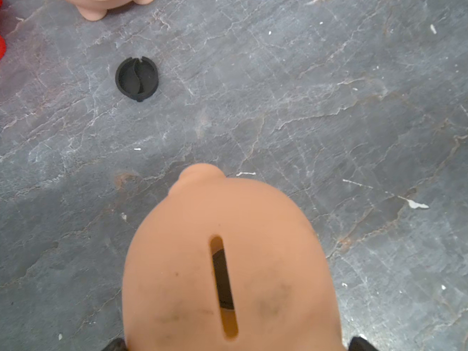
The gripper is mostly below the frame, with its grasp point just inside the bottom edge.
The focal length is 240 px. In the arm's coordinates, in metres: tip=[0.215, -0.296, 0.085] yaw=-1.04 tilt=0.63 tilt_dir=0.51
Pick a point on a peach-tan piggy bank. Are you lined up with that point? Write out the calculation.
Peach-tan piggy bank: pixel (231, 288)
Going straight down, the gripper lands at: (237, 343)
Gap right in the image ≈ -0.002 m
Gap up in the image ≈ 0.022 m
Image right, in the arm's axes = (cos(yaw), sin(yaw)) = (cos(-1.04), sin(-1.04)) = (0.506, -0.862)
Image up, in the arm's axes = (-sin(yaw), cos(yaw)) = (0.862, 0.506)
Move = gap right · image right + gap up · image up = -0.002 · (0.506, -0.862) + 0.022 · (0.862, 0.506) = (0.018, 0.013) m
Target = tip + move = (0.215, -0.296) + (0.018, 0.013) = (0.233, -0.283) m
Length of the move = √(0.018² + 0.013²) = 0.022 m
Lined up (within 0.02 m)? 0.022 ≥ 0.02, so no
